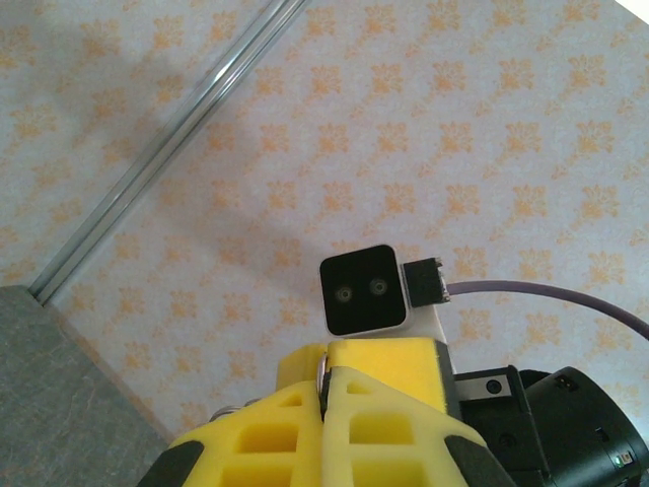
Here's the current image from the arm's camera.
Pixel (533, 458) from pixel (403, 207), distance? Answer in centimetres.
approx. 49.5 centimetres
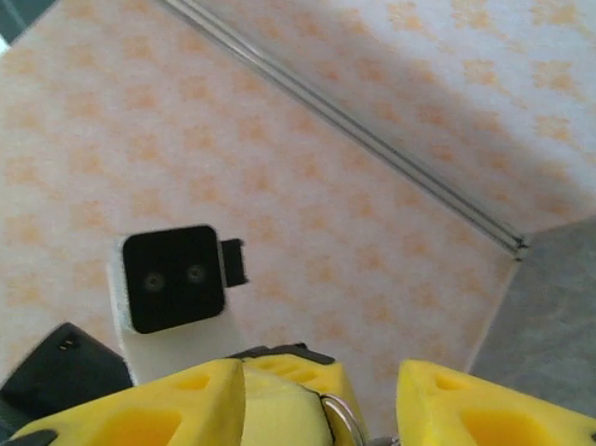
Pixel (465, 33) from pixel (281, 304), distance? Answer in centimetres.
approx. 50.5 centimetres
